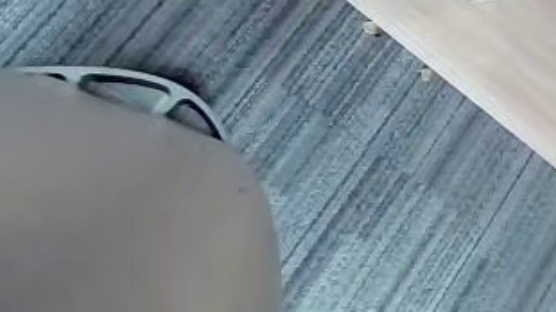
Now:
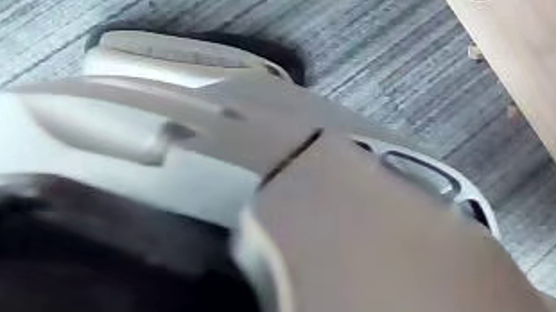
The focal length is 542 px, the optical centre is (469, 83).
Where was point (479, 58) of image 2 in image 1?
[378, 32]
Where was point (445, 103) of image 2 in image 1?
[356, 85]
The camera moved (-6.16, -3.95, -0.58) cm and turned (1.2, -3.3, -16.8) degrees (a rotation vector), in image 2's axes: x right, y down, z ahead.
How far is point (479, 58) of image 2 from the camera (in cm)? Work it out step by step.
Same point in image 1: (378, 32)
Lens distortion: small
Without the rotation = (378, 32) rotated by (-1.2, 3.3, 16.8) degrees = (426, 24)
Disparity in x = 426 − 479 = -53 px
Pixels from centre = 426 − 469 = -43 px
Depth = (focal length × move right − pixels from centre × move ahead) ÷ disparity = (542 × (-6.16) − (-43) × (-0.58)) ÷ (-53) = (-3338.72 − 24.94) ÷ (-53) = -3363.66 ÷ (-53) = 63.5 cm
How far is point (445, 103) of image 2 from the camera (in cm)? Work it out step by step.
Same point in image 1: (356, 85)
Lens distortion: small
Without the rotation = (356, 85) rotated by (-1.2, 3.3, 16.8) degrees = (390, 68)
Disparity in x = 390 − 445 = -55 px
Pixels from centre = 390 − 469 = -79 px
Depth = (focal length × move right − pixels from centre × move ahead) ÷ disparity = (542 × (-6.16) − (-79) × (-0.58)) ÷ (-55) = (-3338.72 − 45.82) ÷ (-55) = -3384.54 ÷ (-55) = 61.5 cm
